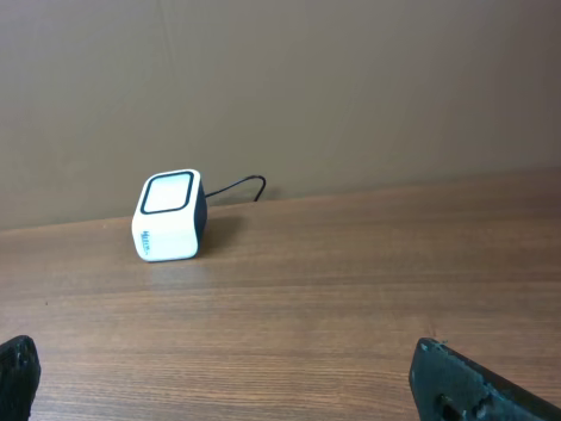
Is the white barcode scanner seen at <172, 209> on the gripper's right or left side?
Pretty sure it's left.
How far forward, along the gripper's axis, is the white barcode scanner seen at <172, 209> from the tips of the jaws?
The white barcode scanner seen at <172, 209> is 16.0 inches ahead.
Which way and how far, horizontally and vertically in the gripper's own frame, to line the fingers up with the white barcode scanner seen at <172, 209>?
In the tool frame, pointing the fingers straight at the white barcode scanner seen at <172, 209> calls for a shift of 2.9 inches left and 5.6 inches down.
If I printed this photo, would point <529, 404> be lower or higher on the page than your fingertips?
In the photo, point <529, 404> appears lower than the fingertips.
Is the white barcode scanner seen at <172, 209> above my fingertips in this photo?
Yes.
